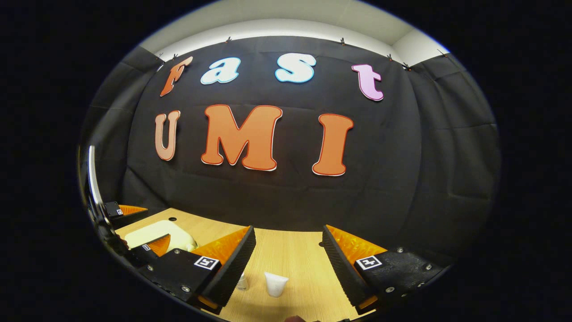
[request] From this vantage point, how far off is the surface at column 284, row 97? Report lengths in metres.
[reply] 0.550 m.
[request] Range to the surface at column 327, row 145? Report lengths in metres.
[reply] Approximately 0.596 m.
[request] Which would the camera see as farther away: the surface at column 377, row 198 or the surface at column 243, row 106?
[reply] The surface at column 377, row 198 is deeper.
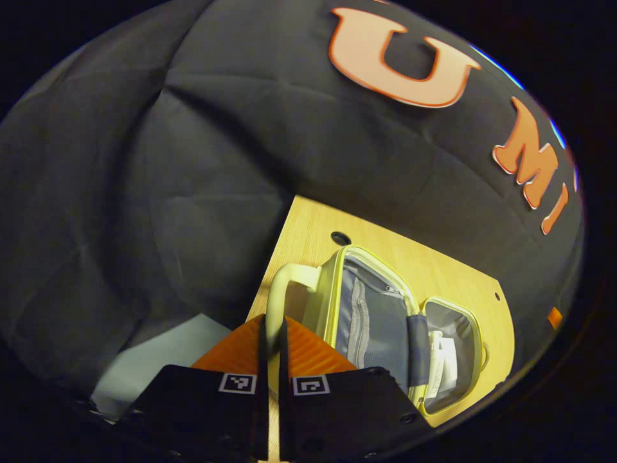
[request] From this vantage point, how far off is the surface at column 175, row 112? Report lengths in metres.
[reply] 0.299 m.
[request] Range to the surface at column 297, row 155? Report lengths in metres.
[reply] Approximately 0.450 m.
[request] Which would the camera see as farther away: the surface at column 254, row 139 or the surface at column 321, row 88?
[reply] The surface at column 254, row 139 is deeper.
